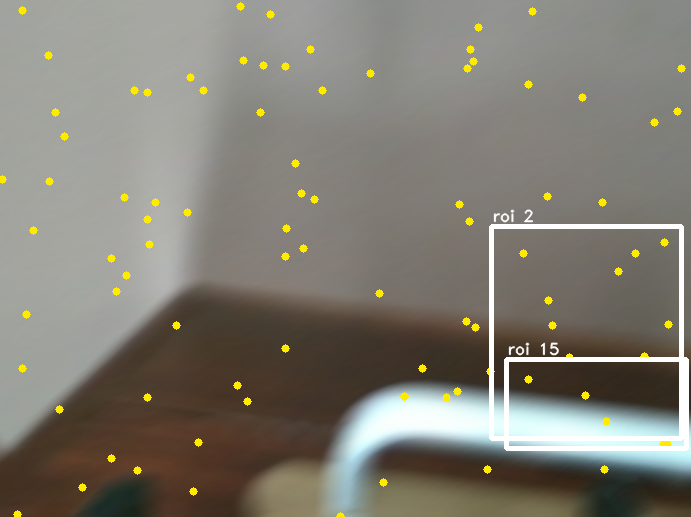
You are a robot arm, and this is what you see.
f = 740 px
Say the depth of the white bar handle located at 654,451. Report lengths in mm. The white bar handle located at 654,451 is at a depth of 175 mm.
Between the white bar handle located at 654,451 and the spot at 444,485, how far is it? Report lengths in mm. The vector from the spot at 444,485 to the white bar handle located at 654,451 has a length of 59 mm.
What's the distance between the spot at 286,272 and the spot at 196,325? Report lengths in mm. The vector from the spot at 286,272 to the spot at 196,325 has a length of 48 mm.
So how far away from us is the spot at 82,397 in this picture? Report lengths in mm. From the viewpoint of this photo, the spot at 82,397 is 251 mm away.
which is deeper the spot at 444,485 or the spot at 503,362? Measured from the camera, the farther of the spot at 444,485 and the spot at 503,362 is the spot at 503,362.
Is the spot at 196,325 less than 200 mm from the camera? no
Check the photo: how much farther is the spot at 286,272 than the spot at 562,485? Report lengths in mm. The offset in depth of the spot at 286,272 relative to the spot at 562,485 is 127 mm.
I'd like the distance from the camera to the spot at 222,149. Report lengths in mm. The scene depth at the spot at 222,149 is 325 mm.
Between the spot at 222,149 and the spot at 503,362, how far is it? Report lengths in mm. The 3D distance between the spot at 503,362 and the spot at 222,149 comes to 151 mm.
